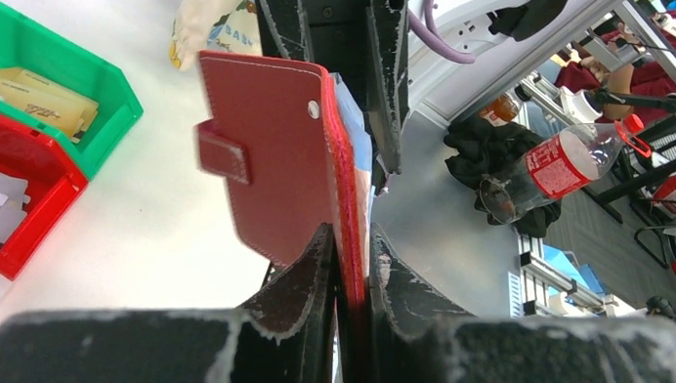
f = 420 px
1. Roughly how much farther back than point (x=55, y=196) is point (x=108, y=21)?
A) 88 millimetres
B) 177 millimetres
B) 177 millimetres
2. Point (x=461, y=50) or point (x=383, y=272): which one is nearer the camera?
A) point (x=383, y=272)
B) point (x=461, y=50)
A) point (x=383, y=272)
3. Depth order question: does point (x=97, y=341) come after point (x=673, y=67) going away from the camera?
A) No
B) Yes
A) No
